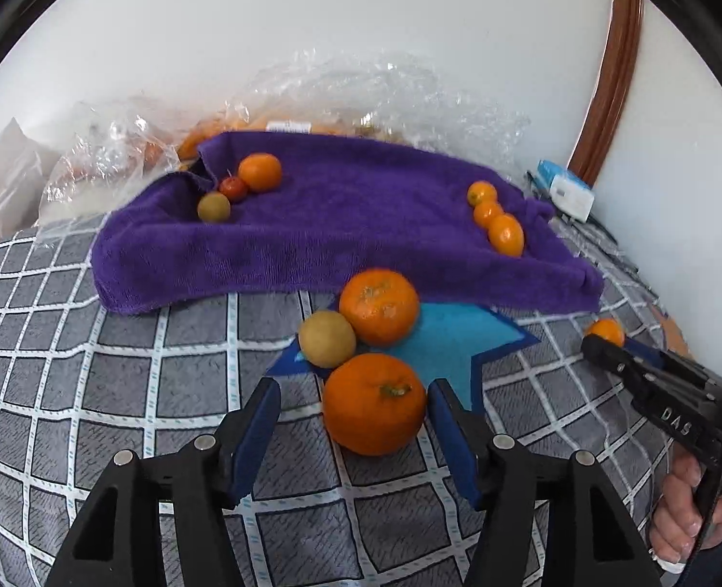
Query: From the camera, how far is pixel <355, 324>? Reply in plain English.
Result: 5.5 inches.
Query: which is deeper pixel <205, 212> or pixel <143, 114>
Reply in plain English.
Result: Pixel <143, 114> is further away.
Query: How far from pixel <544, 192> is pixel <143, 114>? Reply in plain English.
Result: roughly 22.5 inches
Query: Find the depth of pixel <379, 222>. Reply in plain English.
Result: The camera is 9.2 inches from pixel <379, 222>.
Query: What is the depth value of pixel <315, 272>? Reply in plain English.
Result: It's about 6.3 inches away.
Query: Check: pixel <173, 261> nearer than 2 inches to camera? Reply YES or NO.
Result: NO
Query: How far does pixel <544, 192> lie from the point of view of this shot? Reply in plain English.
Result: Estimated at 15.5 inches.
